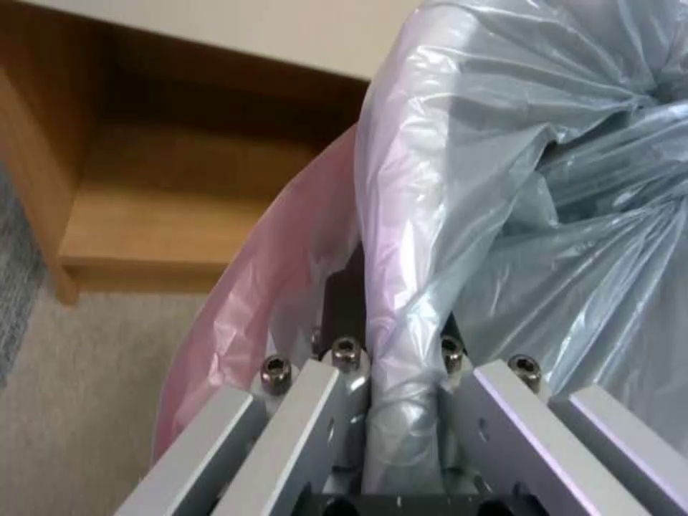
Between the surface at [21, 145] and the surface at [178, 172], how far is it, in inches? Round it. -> 8 inches
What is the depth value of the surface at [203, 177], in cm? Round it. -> 49 centimeters
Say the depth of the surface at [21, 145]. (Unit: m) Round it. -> 0.30 meters
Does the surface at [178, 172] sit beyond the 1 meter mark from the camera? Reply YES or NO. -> NO
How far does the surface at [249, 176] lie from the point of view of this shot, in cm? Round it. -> 52 centimeters
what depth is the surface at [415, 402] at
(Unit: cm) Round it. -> 9 centimeters
